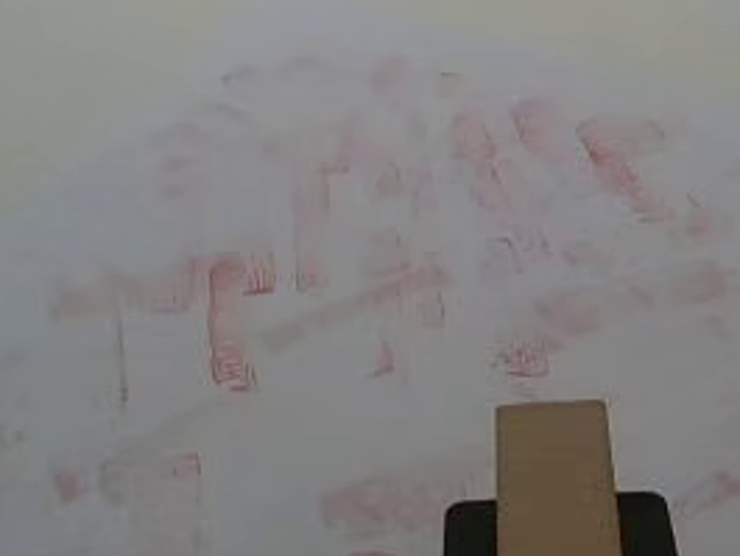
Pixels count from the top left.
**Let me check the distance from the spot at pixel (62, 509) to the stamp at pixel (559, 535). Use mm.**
102 millimetres

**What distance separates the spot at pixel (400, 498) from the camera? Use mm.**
209 millimetres

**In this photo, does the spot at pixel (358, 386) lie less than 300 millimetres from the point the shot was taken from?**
Yep

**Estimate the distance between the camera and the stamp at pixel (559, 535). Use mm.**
158 millimetres

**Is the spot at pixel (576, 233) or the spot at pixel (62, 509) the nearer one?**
The spot at pixel (62, 509)

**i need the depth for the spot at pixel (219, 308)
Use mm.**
250 millimetres

